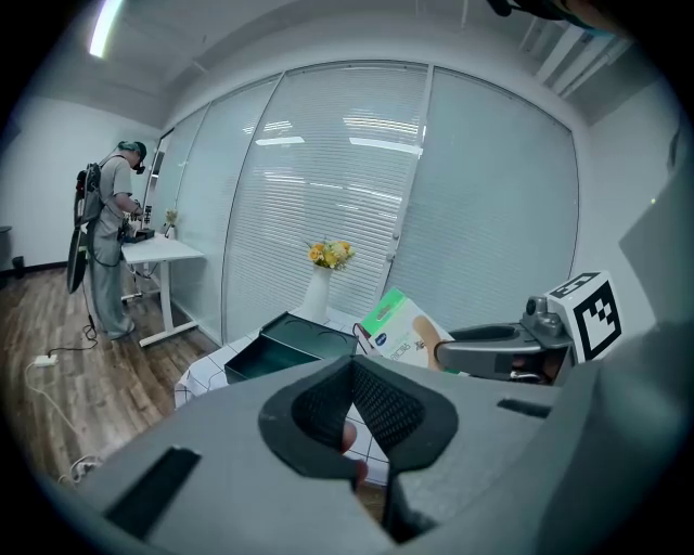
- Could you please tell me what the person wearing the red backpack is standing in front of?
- A white table; the backpack is black.
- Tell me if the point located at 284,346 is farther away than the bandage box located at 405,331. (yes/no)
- Yes
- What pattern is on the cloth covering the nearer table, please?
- A grid of dark lines on white.
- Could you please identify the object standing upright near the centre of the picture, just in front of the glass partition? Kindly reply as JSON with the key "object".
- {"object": "vase of flowers"}
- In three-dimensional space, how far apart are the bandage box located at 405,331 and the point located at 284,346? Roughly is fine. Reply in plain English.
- The bandage box located at 405,331 and the point located at 284,346 sit about 309 mm from each other.
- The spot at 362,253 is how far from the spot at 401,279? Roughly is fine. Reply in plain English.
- The actual distance between the spot at 401,279 and the spot at 362,253 is close to 228 mm.
